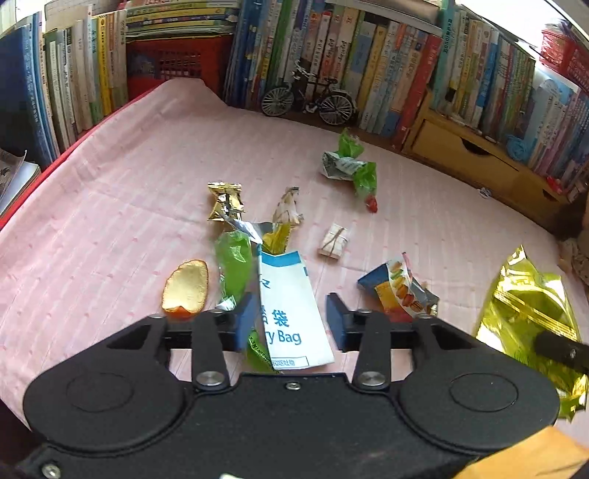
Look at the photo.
Q: How far does the gold foil wrapper near (224, 202) lie from the point of view of this shot? Reply in plain English.
A: The distance between the lens and the gold foil wrapper near (224, 202) is 28.7 cm.
Q: Which one is more in the foreground, the model bicycle or the surface at (250, 223)? Reply in plain English.
A: Comparing the model bicycle and the surface at (250, 223), the smaller distance from the camera belongs to the surface at (250, 223).
Q: Point to a small paper-wrapped packet, then give the depth in cm.
A: (334, 242), 29.3 cm
